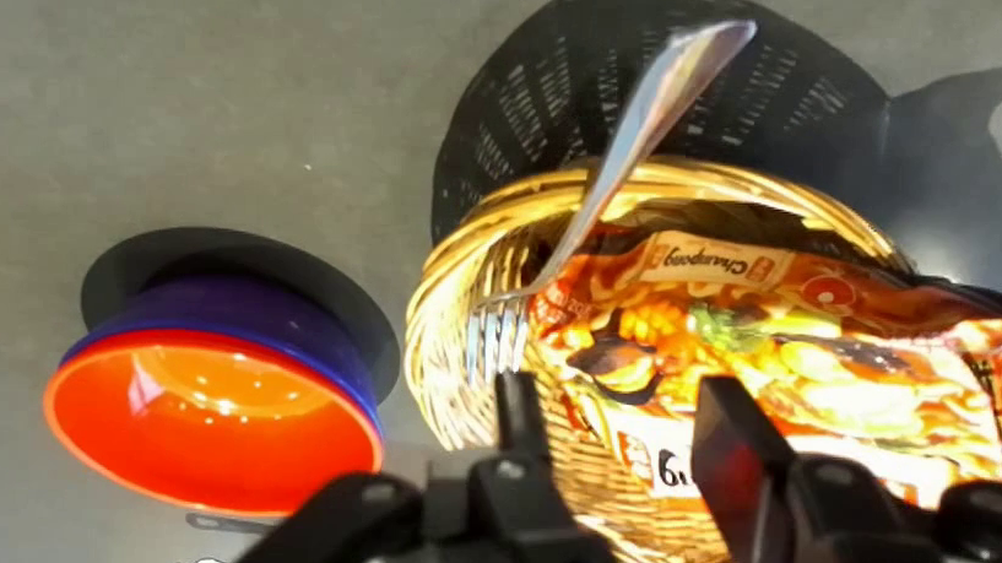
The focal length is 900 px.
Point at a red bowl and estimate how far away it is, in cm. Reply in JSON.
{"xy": [190, 411], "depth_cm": 42.9}
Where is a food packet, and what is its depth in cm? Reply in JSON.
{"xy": [860, 346], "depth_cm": 24.7}
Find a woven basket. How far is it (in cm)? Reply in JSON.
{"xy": [664, 540], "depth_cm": 36.7}
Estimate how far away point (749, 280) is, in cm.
26.3
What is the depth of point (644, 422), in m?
0.323
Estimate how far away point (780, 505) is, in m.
0.131
